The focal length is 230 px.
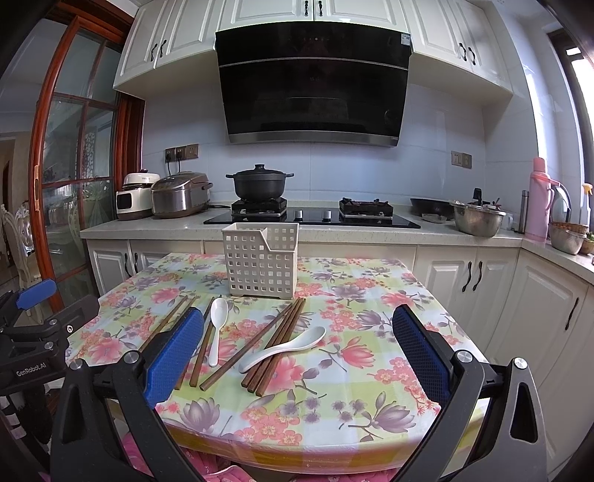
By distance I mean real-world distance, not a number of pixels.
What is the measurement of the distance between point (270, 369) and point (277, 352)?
0.027 meters

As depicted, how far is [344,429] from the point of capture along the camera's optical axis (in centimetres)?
18.5

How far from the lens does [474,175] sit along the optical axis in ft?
3.735

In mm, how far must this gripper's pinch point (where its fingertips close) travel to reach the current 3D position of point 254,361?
198

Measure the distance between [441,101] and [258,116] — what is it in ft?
3.741

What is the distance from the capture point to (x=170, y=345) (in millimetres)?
74

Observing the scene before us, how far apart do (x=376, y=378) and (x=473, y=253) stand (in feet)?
2.460

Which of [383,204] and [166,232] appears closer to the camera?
[166,232]

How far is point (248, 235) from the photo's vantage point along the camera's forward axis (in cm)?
43.9

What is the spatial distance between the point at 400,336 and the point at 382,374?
223 mm

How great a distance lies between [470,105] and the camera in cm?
100.3

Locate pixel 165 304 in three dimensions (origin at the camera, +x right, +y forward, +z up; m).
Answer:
(-0.286, 0.423, -0.128)

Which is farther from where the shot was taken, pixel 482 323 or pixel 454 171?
pixel 454 171

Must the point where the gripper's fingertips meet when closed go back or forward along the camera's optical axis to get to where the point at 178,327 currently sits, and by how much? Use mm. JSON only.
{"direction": "back", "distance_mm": 43}

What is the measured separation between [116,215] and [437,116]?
2.197m

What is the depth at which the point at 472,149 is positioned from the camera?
109.4 centimetres

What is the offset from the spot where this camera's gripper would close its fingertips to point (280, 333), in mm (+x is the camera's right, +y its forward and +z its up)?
(-31, 230, -110)

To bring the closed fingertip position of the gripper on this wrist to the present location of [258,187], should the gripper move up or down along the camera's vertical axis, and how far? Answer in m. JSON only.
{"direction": "up", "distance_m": 0.273}

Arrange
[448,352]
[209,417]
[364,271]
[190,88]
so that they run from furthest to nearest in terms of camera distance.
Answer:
[190,88], [364,271], [209,417], [448,352]

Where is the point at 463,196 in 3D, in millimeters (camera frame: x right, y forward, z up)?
(1073, 1185, 318)

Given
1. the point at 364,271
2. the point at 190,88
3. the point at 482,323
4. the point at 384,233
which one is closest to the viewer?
the point at 364,271

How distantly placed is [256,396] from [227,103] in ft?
3.904

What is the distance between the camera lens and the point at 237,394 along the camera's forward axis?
234 mm

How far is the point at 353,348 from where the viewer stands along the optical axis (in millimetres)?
322

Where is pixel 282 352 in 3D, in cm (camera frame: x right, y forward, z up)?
(-2.3, 29.9, -15.1)

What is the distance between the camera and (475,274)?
731 mm
